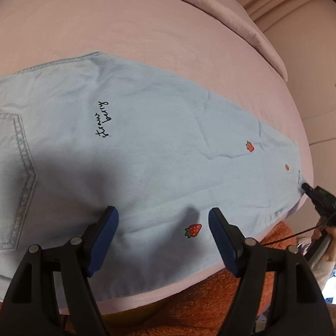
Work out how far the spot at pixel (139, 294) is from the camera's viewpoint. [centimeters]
9.1 cm

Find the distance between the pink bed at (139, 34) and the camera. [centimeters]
15.5 cm

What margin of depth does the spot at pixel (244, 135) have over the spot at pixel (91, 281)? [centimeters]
11.4 cm

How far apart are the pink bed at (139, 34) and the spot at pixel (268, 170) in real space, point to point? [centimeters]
27.7 cm

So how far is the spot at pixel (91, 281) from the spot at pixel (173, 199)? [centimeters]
9.0 cm

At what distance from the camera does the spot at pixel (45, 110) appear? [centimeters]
8.7 cm

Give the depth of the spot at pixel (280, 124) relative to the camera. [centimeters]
32.5 cm

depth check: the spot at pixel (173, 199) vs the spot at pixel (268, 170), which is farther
the spot at pixel (268, 170)

